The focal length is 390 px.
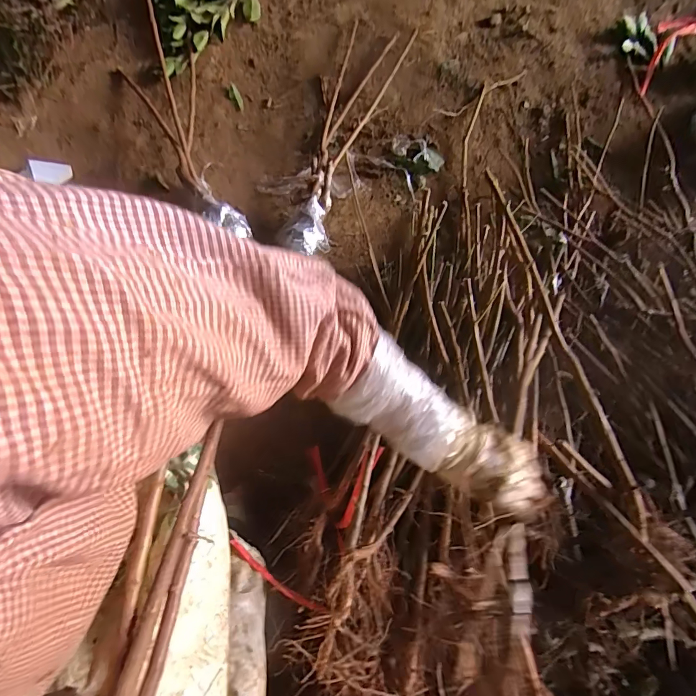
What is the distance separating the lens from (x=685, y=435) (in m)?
0.656

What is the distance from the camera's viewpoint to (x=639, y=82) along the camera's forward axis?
0.931 m

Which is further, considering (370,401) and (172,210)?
(370,401)

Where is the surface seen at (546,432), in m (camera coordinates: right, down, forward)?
(0.328, 0.141, 0.649)

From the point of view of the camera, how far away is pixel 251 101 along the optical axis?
954 millimetres

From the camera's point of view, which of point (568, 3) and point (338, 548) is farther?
point (568, 3)

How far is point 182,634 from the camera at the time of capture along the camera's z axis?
31.5cm

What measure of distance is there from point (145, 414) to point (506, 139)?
1032 millimetres

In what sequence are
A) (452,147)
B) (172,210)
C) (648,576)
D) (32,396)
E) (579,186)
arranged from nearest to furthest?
(32,396), (172,210), (648,576), (579,186), (452,147)

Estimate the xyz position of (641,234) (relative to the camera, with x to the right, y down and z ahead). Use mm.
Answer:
(590, -227, 806)

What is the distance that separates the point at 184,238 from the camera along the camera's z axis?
0.228 m

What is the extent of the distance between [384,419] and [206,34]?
110.2cm

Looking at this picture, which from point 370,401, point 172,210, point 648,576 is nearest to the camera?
point 172,210

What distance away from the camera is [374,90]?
3.115ft

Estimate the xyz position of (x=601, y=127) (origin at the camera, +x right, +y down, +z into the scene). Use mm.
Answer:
(580, -505, 924)

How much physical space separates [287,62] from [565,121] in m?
0.681

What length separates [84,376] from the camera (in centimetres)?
14.9

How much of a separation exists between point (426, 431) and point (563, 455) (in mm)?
336

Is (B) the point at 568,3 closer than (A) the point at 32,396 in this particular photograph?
No

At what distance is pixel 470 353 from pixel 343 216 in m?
0.436

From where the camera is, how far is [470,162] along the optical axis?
36.23 inches

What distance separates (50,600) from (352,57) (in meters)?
1.161

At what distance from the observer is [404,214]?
88.4 centimetres
